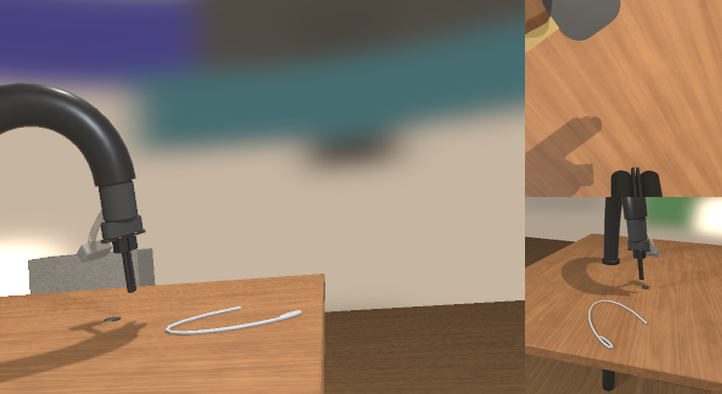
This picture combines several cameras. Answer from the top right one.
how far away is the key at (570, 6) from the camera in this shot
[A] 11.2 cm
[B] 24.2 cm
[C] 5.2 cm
[A]

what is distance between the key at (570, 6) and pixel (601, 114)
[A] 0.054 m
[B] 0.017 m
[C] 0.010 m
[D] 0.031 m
[A]

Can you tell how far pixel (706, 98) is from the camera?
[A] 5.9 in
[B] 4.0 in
[A]

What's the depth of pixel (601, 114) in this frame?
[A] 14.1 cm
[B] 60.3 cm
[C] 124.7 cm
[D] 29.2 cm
[A]

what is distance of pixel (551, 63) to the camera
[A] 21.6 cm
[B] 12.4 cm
[B]

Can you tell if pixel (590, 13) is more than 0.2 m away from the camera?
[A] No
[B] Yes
[A]

